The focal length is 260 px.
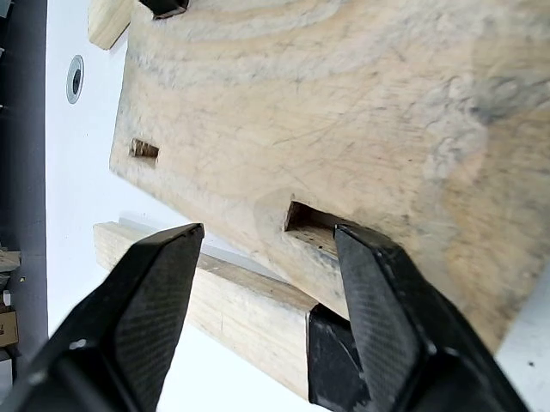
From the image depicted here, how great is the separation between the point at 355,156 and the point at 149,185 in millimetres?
139

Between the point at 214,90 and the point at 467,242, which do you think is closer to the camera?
the point at 467,242

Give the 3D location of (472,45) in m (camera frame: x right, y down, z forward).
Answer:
(0.059, -0.052, 0.077)

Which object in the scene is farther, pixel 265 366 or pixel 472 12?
pixel 265 366

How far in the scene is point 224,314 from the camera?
14.0 cm

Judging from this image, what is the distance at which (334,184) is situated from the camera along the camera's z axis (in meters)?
0.095

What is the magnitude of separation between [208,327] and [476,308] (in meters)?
0.126

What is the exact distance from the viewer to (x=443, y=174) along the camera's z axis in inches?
2.98

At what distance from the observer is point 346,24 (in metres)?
0.095

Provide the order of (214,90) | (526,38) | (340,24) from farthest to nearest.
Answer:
(214,90) → (340,24) → (526,38)

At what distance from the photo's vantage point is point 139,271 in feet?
0.205

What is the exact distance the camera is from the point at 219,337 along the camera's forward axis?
15.9 centimetres

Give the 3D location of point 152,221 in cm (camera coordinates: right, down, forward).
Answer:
(-9.6, 0.1, 20.4)

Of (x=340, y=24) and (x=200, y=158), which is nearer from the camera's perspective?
(x=340, y=24)

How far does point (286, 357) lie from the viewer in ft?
0.388

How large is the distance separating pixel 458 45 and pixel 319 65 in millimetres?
45

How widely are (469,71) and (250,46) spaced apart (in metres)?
0.089

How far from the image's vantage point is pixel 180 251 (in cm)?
8.2

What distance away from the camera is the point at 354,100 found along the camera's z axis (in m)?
0.097

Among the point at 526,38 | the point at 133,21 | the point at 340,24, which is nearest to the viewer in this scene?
the point at 526,38

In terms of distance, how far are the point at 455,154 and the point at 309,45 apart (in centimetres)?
6.9

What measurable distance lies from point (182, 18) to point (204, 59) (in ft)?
0.114

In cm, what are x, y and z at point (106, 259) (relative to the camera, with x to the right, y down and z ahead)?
(-14.4, 3.4, 22.4)
